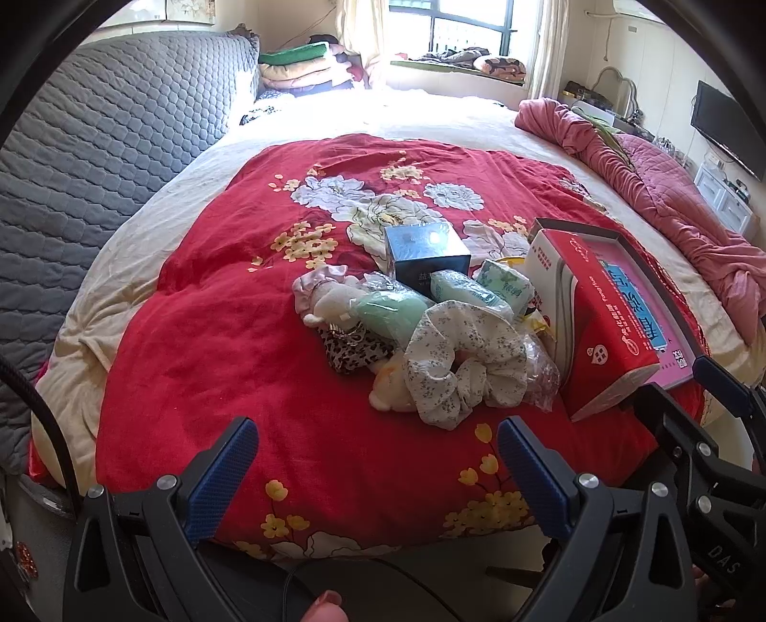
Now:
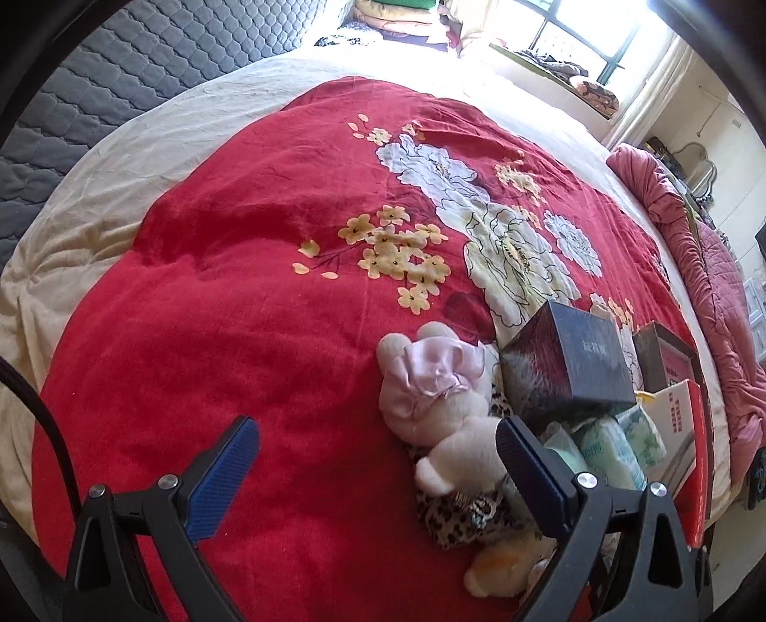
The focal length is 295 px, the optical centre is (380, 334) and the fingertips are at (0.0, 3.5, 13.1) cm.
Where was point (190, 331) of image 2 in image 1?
[198, 307]
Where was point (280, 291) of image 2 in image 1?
[241, 280]
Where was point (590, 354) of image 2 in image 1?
[417, 241]
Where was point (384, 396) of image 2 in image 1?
[296, 304]
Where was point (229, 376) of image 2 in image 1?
[221, 321]
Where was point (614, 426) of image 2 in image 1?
[450, 271]
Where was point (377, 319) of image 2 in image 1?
[294, 277]
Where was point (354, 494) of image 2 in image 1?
[292, 362]
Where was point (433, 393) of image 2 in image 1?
[312, 287]
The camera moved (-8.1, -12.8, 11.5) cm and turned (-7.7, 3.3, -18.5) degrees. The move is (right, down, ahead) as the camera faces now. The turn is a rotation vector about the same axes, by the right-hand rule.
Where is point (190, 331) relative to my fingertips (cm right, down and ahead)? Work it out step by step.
In image 1: (198, 307)
Lens distortion: too large to triangulate
Depth ≈ 14.4 cm
Right of the camera ≈ -10.9 cm
Down from the camera ≈ -0.2 cm
From the fingertips = (right, down, depth) − fingertips = (-10.9, -0.2, 14.4) − (0.0, 3.5, 13.1) = (-10.9, -3.7, 1.3) cm
If I closed now, would that point be between the fingertips? no
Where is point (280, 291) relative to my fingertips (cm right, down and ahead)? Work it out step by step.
In image 1: (241, 280)
Lens distortion: too large to triangulate
Depth ≈ 17.7 cm
Right of the camera ≈ -6.3 cm
Down from the camera ≈ -2.8 cm
From the fingertips = (right, down, depth) − fingertips = (-6.3, -2.8, 17.7) − (0.0, 3.5, 13.1) = (-6.3, -6.3, 4.6) cm
If I closed now, would that point be between the fingertips? no
